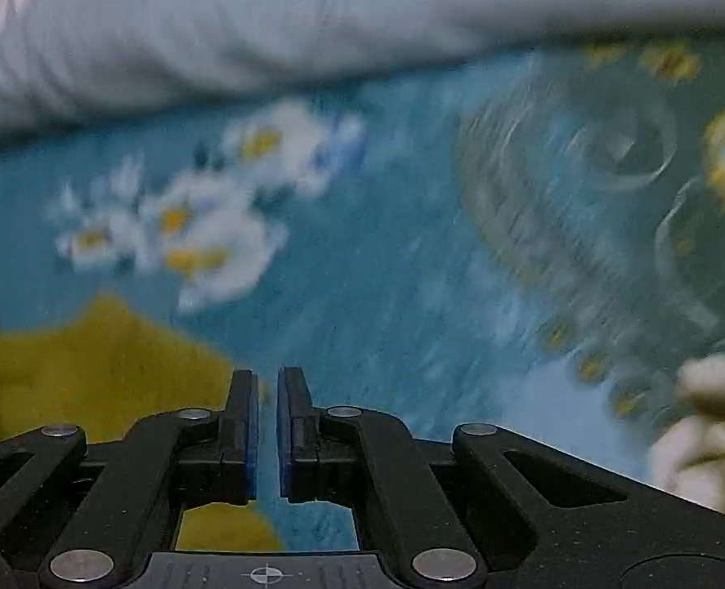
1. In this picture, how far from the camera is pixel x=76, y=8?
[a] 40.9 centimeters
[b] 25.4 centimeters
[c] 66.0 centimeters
[a] 40.9 centimeters
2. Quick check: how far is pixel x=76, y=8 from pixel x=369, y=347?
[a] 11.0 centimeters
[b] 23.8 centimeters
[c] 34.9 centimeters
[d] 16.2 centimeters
[c] 34.9 centimeters
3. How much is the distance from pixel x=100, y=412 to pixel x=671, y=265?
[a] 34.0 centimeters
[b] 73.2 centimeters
[a] 34.0 centimeters
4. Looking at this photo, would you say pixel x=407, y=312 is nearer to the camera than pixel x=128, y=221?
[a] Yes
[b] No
[a] Yes
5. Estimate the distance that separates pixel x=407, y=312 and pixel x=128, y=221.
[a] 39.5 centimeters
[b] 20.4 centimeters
[b] 20.4 centimeters
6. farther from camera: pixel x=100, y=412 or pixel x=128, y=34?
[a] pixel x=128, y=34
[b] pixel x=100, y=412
[a] pixel x=128, y=34
